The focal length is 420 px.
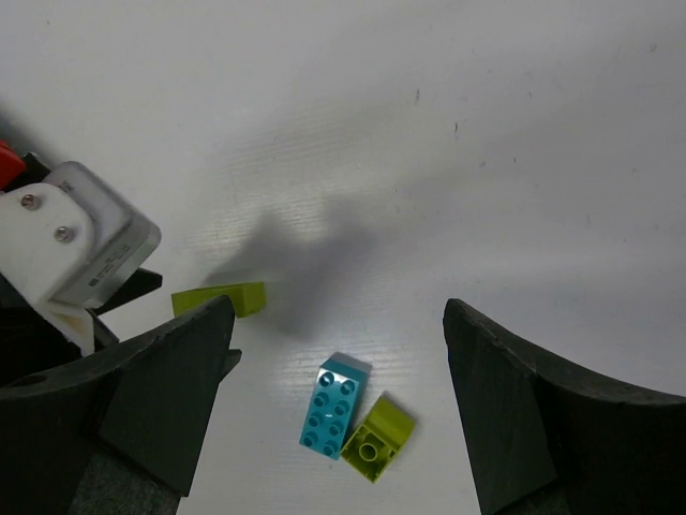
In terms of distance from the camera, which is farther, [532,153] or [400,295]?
[400,295]

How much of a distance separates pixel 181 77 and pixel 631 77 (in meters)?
0.325

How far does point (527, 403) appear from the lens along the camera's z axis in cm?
7.8

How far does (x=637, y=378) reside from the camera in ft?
0.864

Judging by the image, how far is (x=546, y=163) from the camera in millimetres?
270

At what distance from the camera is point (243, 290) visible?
30.7cm

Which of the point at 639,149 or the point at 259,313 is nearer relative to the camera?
the point at 639,149

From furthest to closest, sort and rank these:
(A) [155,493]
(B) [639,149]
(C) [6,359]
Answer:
(B) [639,149] > (C) [6,359] > (A) [155,493]

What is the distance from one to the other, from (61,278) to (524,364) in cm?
14.6

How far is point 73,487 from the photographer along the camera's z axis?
0.069m

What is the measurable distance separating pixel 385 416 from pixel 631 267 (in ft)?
0.618

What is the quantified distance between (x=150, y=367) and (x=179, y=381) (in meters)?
0.016

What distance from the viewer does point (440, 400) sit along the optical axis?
0.300 metres

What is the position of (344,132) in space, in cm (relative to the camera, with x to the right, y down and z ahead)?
(-0.5, -8.9, 30.7)

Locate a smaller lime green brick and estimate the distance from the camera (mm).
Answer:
[377,438], 299 mm

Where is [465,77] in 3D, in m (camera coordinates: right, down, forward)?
(0.077, -0.119, 0.281)

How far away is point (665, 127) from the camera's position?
251 mm

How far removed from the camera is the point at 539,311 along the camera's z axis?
0.909ft
